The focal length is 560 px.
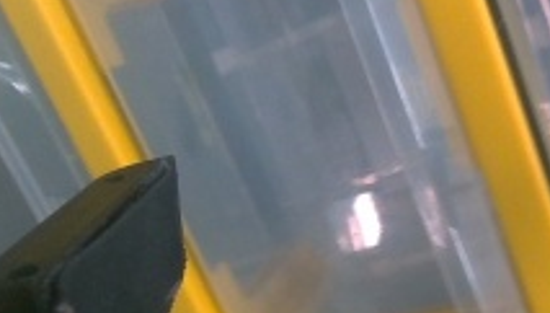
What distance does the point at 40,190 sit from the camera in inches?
6.18

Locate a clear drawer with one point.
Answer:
[295,120]

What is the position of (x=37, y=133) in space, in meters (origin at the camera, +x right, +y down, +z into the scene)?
(-0.060, -0.006, 0.155)

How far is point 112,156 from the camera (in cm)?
15.1

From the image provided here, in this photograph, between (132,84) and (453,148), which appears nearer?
(453,148)

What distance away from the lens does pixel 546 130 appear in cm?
11.2

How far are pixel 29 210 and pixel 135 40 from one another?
64 mm

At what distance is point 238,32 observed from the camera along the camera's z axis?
0.429 ft

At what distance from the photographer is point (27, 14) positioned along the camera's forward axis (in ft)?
0.477

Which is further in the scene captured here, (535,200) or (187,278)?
(187,278)

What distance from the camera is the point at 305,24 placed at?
0.123m

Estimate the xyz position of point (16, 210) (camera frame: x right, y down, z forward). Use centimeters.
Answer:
(-7.4, 1.6, 17.6)

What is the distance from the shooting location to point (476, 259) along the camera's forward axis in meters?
0.117

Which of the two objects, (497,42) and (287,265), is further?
(287,265)

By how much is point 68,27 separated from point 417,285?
0.349 feet

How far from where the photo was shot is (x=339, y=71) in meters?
0.123

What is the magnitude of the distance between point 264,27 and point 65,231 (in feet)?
0.229
